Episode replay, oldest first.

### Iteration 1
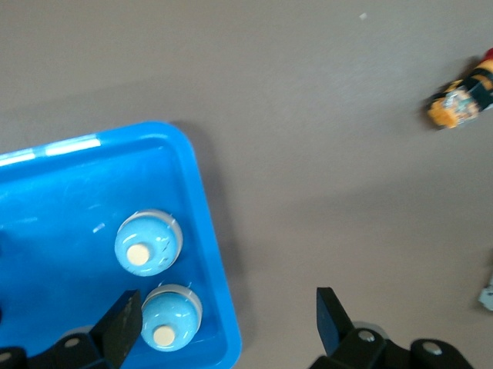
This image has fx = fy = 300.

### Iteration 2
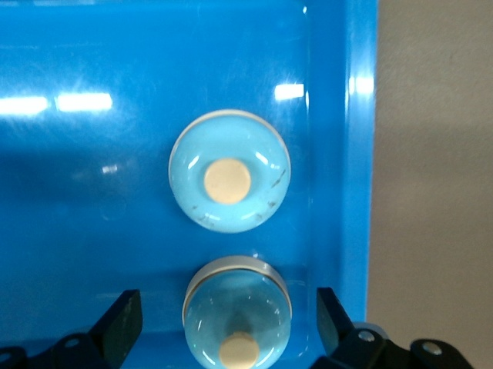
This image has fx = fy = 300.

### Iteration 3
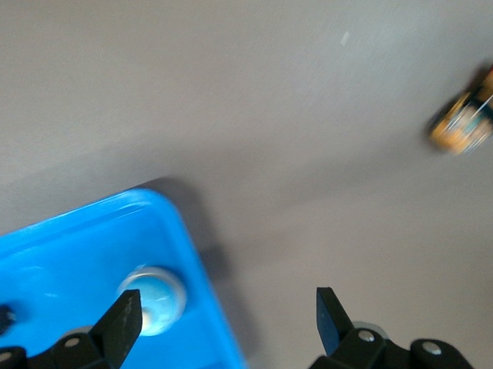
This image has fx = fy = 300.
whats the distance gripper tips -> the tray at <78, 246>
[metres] About 0.207 m.
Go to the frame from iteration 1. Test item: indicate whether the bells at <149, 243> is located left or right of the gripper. Left.
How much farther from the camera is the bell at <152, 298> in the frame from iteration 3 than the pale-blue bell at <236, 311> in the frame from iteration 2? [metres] 0.122 m.
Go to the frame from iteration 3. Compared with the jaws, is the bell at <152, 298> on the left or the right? Left.
